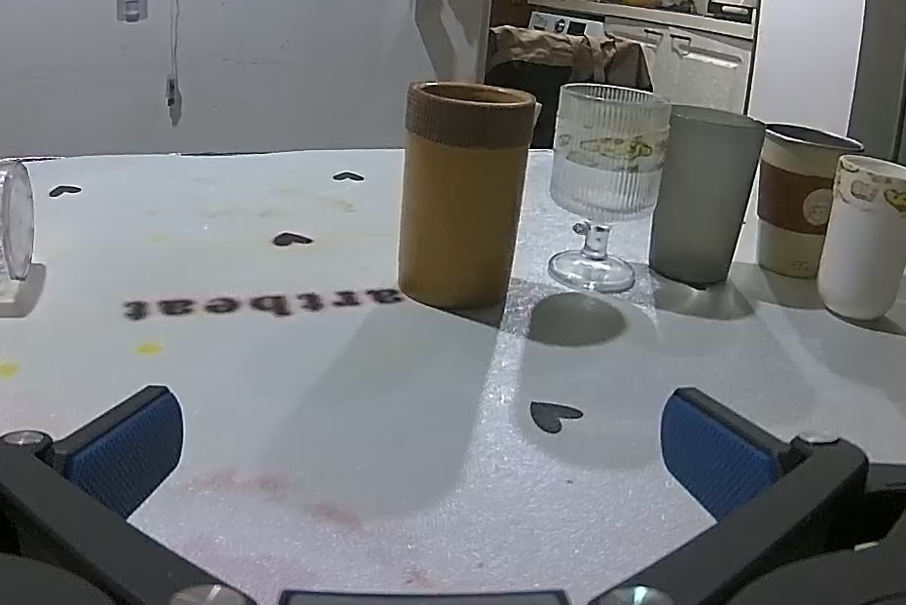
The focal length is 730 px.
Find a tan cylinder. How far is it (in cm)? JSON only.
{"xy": [465, 195], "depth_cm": 39.2}
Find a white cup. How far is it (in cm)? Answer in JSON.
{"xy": [864, 234], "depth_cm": 40.0}
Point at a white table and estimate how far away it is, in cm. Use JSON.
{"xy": [268, 372], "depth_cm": 33.1}
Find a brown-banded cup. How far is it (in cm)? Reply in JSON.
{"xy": [800, 200], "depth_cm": 46.9}
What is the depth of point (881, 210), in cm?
38.8
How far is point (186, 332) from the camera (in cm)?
36.1
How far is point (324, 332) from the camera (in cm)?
37.5
